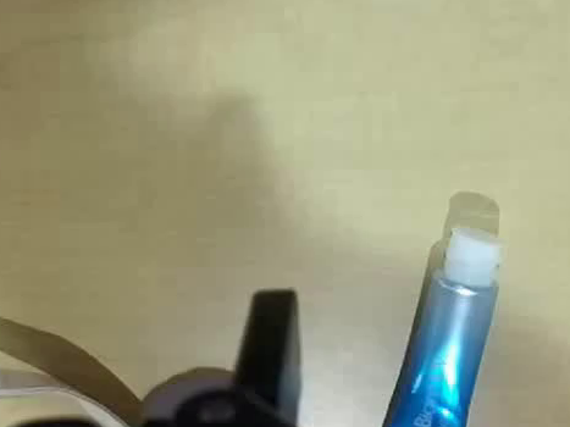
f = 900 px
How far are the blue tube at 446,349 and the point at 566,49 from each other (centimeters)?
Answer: 18.6 cm.
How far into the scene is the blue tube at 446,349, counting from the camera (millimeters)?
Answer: 521 mm.
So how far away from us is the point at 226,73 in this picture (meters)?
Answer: 0.502 m.
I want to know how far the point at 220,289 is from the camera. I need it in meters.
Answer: 0.539 m.
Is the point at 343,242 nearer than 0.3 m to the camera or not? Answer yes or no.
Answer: No.
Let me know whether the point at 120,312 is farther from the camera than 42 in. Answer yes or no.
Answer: No.
